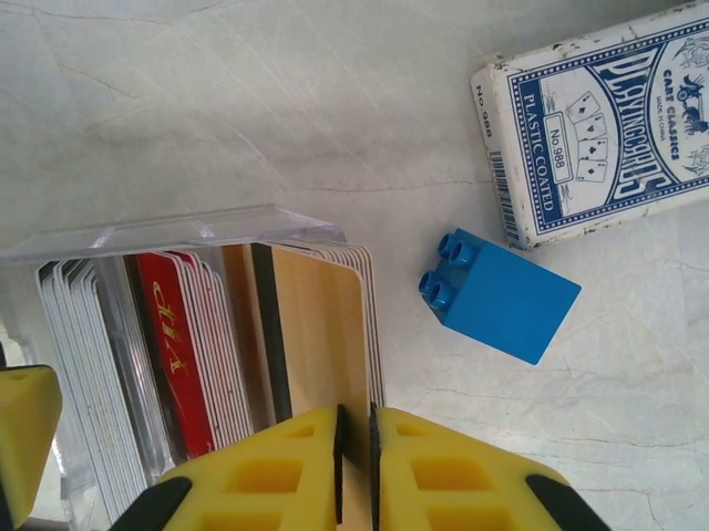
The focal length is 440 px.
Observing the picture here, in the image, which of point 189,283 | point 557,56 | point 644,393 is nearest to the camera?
point 189,283

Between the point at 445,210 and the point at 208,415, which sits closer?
the point at 208,415

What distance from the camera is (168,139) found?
157mm

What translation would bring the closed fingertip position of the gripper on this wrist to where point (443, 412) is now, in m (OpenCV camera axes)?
(0.040, 0.028, 0.096)

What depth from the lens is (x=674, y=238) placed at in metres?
0.177

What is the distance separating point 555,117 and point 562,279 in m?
0.054

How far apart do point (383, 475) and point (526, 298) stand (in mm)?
99

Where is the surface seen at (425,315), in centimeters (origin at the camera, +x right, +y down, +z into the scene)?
(3.1, 2.0, 17.8)

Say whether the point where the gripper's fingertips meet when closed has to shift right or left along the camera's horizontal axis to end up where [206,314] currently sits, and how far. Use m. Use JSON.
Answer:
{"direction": "left", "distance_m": 0.037}

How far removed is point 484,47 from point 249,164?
0.095 m

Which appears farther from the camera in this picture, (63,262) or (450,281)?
(450,281)

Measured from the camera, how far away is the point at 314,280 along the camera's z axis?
3.73 inches

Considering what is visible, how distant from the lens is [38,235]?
16.2cm

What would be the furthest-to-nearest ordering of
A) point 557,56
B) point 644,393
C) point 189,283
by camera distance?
point 644,393 > point 557,56 > point 189,283

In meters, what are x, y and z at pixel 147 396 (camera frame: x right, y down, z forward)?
(-0.059, 0.038, 0.126)

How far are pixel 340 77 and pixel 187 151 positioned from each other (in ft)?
0.202

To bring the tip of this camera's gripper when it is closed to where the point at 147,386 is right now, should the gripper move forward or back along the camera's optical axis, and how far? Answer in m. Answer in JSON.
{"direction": "forward", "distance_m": 0.033}

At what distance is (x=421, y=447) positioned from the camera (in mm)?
72

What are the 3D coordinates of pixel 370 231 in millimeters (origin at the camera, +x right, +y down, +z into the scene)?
(8, -14, 169)

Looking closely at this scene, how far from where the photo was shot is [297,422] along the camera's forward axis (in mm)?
82

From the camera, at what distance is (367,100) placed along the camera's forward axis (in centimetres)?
15.8

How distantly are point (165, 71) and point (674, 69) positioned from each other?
6.78 inches

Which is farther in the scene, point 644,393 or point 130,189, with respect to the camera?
point 644,393

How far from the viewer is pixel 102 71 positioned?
0.494 ft

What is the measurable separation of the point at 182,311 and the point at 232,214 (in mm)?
62

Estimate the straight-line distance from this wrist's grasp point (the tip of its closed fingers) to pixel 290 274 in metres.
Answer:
0.038

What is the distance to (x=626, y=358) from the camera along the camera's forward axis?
188 mm
